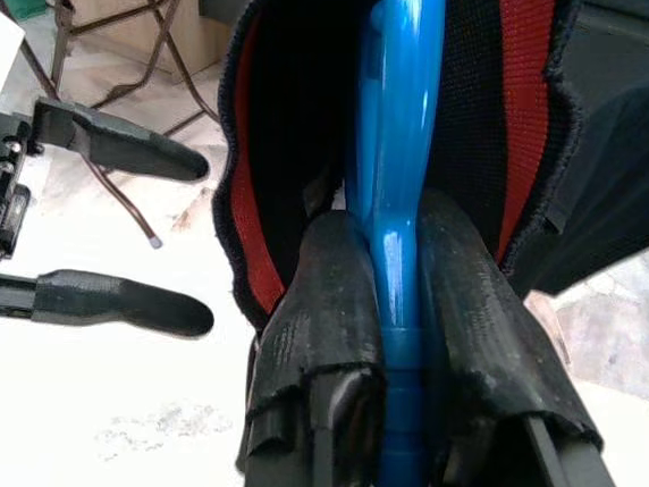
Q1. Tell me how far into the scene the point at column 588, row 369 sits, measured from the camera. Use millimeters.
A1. 1013 mm.

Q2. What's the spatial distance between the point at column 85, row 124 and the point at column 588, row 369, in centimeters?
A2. 111.2 cm.

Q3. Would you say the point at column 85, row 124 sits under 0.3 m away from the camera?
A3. Yep.

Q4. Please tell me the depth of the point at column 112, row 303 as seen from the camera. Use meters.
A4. 0.178 m.

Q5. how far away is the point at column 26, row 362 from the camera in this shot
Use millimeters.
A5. 892 mm.

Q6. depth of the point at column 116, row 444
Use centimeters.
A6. 81.3 cm.

